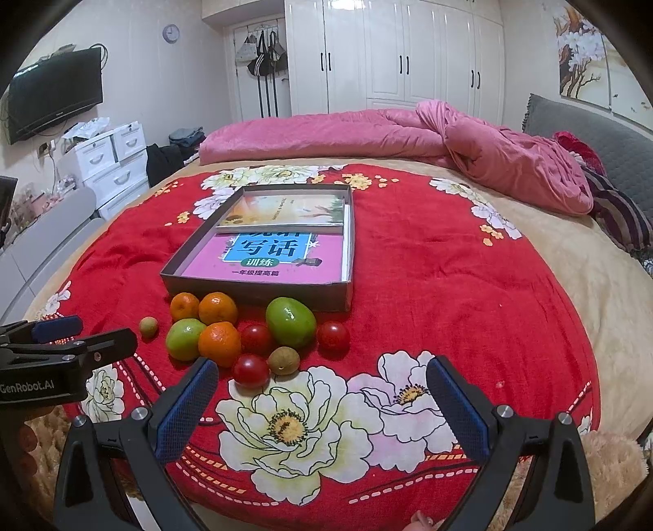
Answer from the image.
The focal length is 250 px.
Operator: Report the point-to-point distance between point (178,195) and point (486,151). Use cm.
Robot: approx 81.6 cm
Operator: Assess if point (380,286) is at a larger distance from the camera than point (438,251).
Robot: no
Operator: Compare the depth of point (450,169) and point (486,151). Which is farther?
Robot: Point (450,169) is deeper.
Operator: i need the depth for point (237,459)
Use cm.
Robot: Estimated at 15.6 cm.
